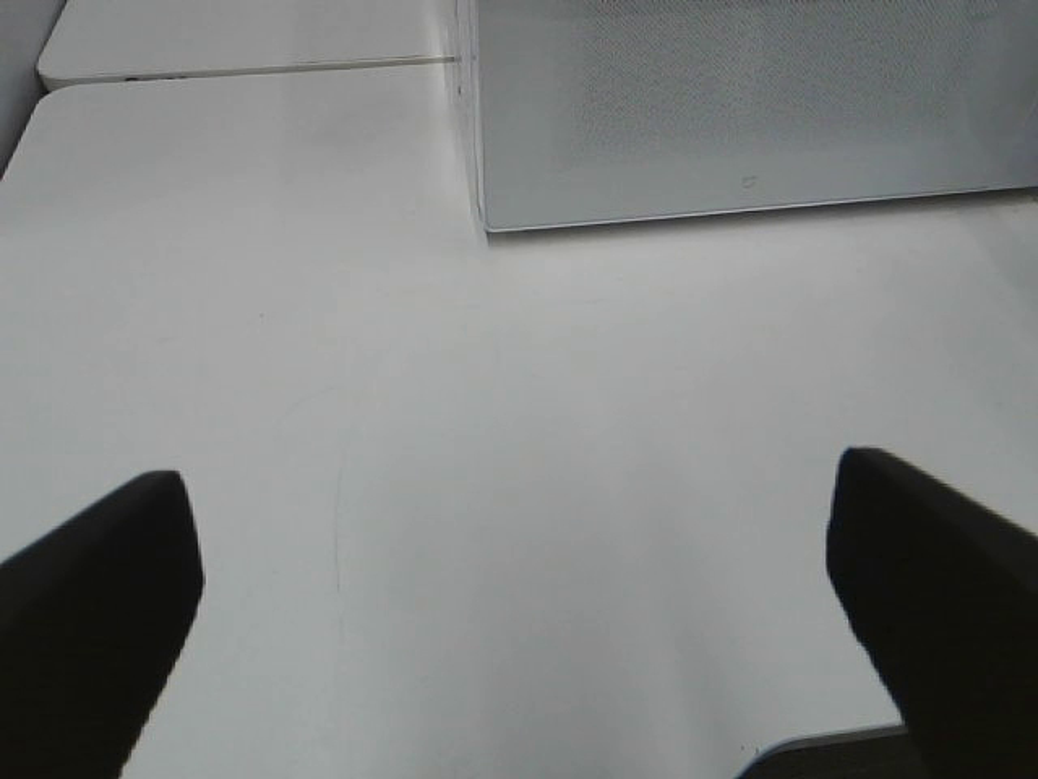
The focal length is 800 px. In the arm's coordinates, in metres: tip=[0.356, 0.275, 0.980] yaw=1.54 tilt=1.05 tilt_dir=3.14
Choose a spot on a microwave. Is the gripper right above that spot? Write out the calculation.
Microwave: at (745, 98)
Going straight down, the gripper lands: below the image
Error right in the image ~ 0.136 m
Error up in the image ~ 0.374 m
Image right, in the arm's axes = (cos(yaw), sin(yaw)) = (cos(1.54), sin(1.54)) = (0.031, 1.000)
Image up, in the arm's axes = (-sin(yaw), cos(yaw)) = (-1.000, 0.031)
Move = error right * image right + error up * image up = 0.136 * (0.031, 1.000) + 0.374 * (-1.000, 0.031) = (-0.370, 0.148) m
Goal = tip + move = (0.356, 0.275) + (-0.370, 0.148) = (-0.014, 0.423) m
Length of the move = sqrt((-0.370)**2 + 0.148**2) = 0.399 m
Lined up (within 0.02 m)? 0.399 >= 0.02, so no
